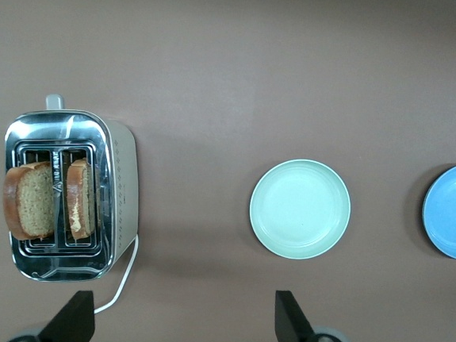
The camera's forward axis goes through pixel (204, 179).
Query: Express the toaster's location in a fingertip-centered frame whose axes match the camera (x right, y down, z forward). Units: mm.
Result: [-191, -123, 263]
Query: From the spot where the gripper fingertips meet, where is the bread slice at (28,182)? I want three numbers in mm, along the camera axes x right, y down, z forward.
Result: [-227, -59, 247]
